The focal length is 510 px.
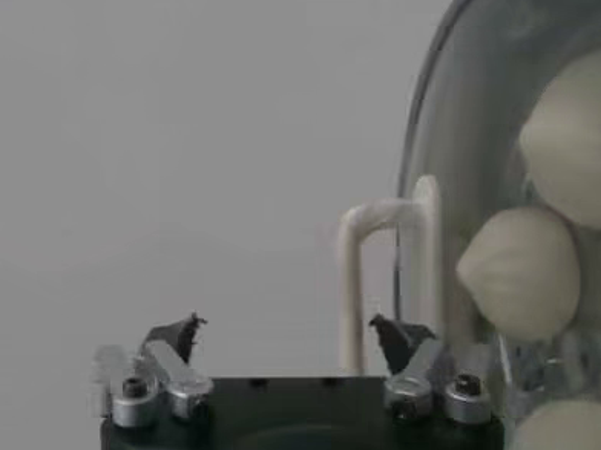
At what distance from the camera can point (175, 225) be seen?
0.556 metres

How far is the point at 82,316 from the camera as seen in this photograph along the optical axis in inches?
21.43

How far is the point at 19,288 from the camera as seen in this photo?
534 millimetres

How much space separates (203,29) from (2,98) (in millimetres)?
235

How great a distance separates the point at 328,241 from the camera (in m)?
0.582

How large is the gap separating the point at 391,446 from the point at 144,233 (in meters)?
0.459

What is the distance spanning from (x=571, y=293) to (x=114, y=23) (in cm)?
50.3

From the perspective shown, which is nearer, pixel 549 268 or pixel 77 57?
pixel 549 268

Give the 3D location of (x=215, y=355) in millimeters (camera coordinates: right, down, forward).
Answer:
(-96, 146, 563)

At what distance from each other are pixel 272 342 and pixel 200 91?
0.964 ft

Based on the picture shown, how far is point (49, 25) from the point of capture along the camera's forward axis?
52.8cm

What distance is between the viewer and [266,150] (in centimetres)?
56.9

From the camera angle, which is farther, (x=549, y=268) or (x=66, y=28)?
(x=66, y=28)

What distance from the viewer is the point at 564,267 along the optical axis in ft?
0.915

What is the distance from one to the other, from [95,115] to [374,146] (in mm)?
316

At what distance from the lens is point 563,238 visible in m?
0.280

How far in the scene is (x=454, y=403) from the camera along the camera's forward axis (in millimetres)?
155

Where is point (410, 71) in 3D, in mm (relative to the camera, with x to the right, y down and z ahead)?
(125, -178, 590)

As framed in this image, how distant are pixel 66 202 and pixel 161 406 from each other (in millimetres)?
449

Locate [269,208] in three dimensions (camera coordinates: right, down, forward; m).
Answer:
(-0.037, -0.018, 0.570)
